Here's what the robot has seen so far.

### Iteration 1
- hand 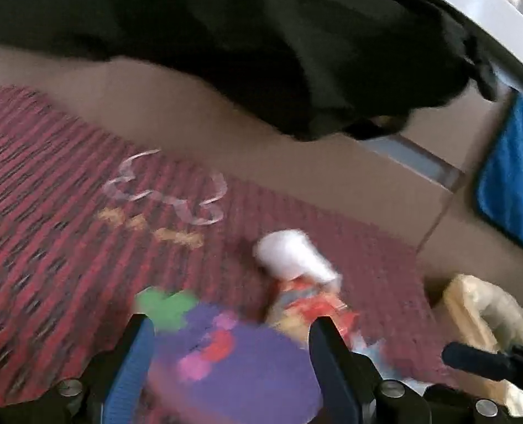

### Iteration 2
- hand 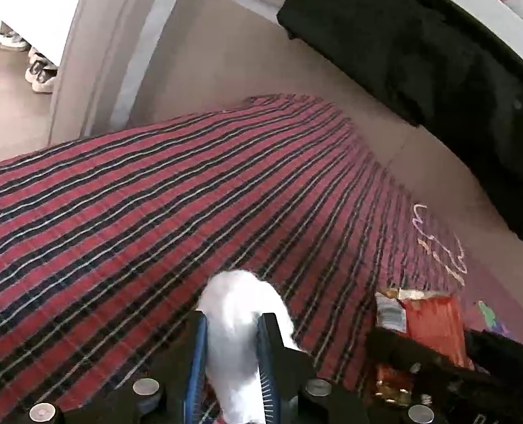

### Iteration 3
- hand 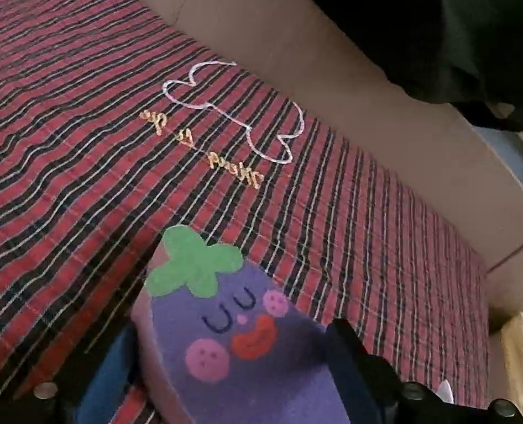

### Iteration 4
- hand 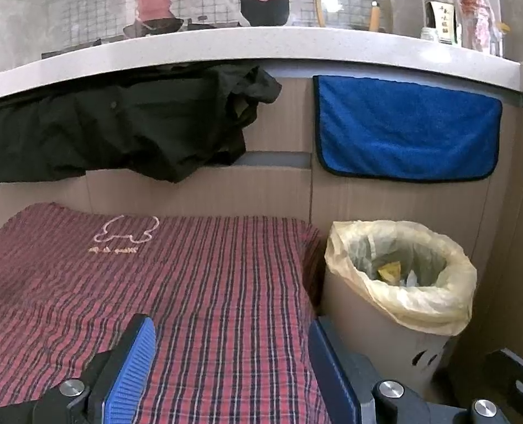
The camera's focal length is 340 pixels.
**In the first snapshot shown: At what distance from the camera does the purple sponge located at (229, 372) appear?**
About 14.7 centimetres from the camera.

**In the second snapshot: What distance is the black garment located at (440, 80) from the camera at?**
Depth: 41.0 centimetres.

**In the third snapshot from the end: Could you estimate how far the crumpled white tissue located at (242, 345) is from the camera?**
10.7 centimetres, roughly.

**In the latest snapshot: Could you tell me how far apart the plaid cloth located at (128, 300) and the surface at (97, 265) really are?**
I'd say 11.2 centimetres.

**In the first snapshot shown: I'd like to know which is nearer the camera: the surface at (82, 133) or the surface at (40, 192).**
The surface at (40, 192), by the look of it.

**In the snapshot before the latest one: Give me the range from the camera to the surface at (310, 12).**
25.7 centimetres from the camera.

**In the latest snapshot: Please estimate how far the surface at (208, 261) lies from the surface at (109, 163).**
About 28.9 centimetres.

